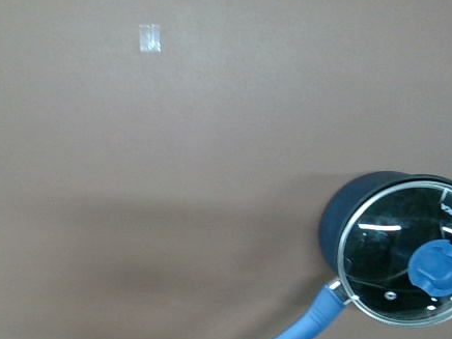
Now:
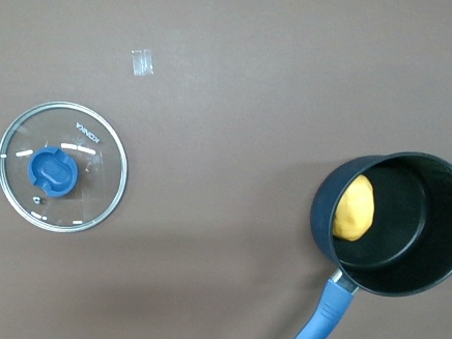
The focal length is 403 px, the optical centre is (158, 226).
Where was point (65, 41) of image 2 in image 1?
[72, 10]
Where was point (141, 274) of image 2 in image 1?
[133, 255]
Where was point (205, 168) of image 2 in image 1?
[206, 153]
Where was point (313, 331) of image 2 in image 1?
[298, 328]
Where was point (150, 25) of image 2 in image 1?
out of view
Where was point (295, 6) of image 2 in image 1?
out of view
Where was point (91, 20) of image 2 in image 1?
out of view
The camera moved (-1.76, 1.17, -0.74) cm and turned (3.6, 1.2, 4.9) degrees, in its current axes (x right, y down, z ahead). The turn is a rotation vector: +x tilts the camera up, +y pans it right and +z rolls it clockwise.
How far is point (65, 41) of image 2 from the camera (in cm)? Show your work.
Match in image 1: (72, 10)
Lens distortion: small
Without the rotation = (72, 10) rotated by (-3.6, -1.2, -4.9) degrees = (49, 49)
Disparity in x = 49 − 65 = -16 px
Pixels from centre = 49 − 158 = -109 px
Depth = (focal length × move right − pixels from centre × move ahead) / disparity = (403 × (-1.76) − (-109) × (-0.74)) / (-16) = (-709.28 − 80.66) / (-16) = -789.94 / (-16) = 49.4 cm
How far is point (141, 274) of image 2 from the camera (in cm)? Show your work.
Match in image 1: (133, 255)
Lens distortion: small
Without the rotation = (133, 255) rotated by (-3.6, -1.2, -4.9) degrees = (128, 283)
Disparity in x = 128 − 141 = -13 px
Pixels from centre = 128 − 158 = -30 px
Depth = (focal length × move right − pixels from centre × move ahead) / disparity = (403 × (-1.76) − (-30) × (-0.74)) / (-13) = (-709.28 − 22.2) / (-13) = -731.48 / (-13) = 56.3 cm
